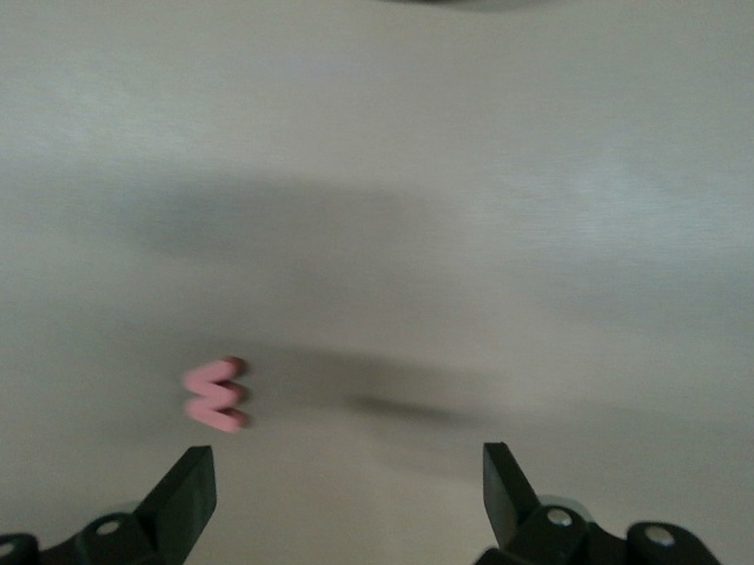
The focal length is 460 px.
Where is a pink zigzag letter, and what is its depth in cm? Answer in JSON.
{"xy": [213, 409], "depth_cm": 21.8}
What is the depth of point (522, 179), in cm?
19.6
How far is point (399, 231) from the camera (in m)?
0.204
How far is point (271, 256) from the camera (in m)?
0.211
